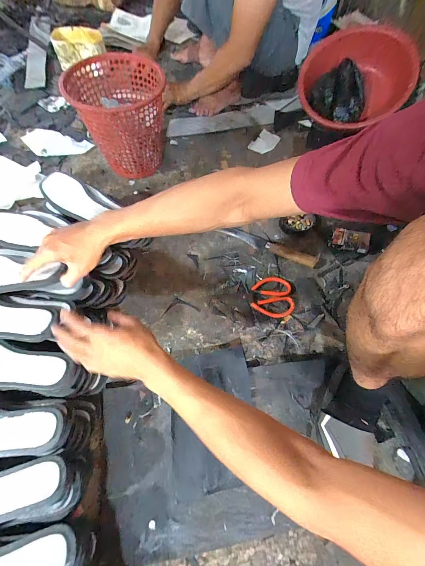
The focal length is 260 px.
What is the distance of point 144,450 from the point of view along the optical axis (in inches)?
19.75

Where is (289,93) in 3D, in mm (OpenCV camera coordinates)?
(310, -760, 1062)

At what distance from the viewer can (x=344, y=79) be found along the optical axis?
0.84 metres

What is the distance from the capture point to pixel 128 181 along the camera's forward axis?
84.8 cm

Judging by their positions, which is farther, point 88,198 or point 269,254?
point 269,254

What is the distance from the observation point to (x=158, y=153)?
837 mm

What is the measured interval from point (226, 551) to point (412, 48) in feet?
4.59

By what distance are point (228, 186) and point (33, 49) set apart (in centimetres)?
151.7

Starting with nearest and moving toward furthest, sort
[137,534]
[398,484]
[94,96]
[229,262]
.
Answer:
[398,484]
[137,534]
[229,262]
[94,96]

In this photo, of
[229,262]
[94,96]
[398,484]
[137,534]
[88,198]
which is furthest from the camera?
[94,96]

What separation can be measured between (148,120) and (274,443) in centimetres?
78.7

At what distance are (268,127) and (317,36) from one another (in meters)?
0.50

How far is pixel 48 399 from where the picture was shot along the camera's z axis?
47.4 cm

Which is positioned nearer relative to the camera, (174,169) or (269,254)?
(269,254)

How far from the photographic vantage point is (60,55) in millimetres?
1105

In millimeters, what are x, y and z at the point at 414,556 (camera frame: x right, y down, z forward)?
(141, 190, 173)

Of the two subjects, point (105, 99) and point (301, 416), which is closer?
point (301, 416)

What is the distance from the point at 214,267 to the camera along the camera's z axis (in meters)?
0.71

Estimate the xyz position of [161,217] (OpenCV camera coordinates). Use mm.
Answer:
(-77, -98, 400)

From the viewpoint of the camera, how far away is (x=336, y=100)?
845 mm

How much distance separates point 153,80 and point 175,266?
1.828 feet

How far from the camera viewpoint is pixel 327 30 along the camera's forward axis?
1.09 m

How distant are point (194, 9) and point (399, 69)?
2.160ft
